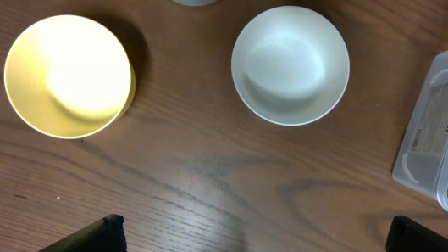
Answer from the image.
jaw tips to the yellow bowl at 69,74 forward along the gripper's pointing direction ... 230 millimetres
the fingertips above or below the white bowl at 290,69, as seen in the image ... below
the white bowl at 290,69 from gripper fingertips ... 253 millimetres
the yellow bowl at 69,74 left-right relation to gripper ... left
